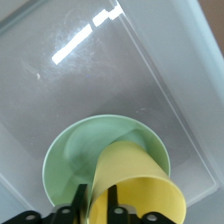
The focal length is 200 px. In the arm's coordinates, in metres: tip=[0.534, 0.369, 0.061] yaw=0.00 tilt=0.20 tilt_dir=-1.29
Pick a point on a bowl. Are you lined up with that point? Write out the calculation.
Bowl: pixel (73, 155)
Spot straight below the gripper: (97, 171)
Offset right in the picture ≈ -0.027 m
Offset up in the picture ≈ 0.006 m
Picture right, in the arm's axes = (cos(yaw), sin(yaw)) = (cos(0.00), sin(0.00)) = (1.000, 0.000)
Picture up, in the arm's axes = (-sin(yaw), cos(yaw)) = (0.000, 1.000)
Move = offset right · picture right + offset up · picture up = -0.027 · (1.000, 0.000) + 0.006 · (0.000, 1.000) = (-0.027, 0.006) m
Target = tip + move = (0.534, 0.369) + (-0.027, 0.006) = (0.507, 0.375) m
Distance to move = √((-0.027)² + 0.006²) = 0.028 m
Lined up (within 0.02 m)? 0.028 ≥ 0.02, so no
